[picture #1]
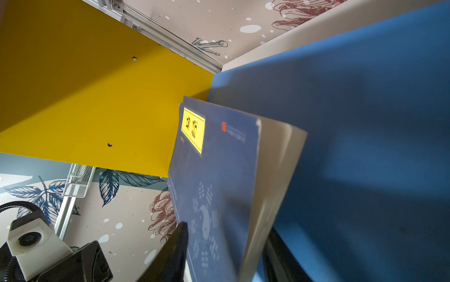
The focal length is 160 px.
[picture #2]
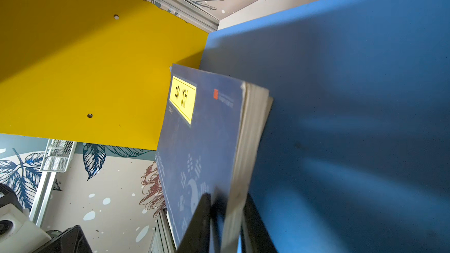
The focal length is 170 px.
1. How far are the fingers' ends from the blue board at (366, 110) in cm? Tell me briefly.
Around 8.4 centimetres to the blue board at (366, 110).
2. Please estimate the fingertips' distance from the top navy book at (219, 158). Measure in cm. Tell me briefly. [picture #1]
About 4.2 centimetres.
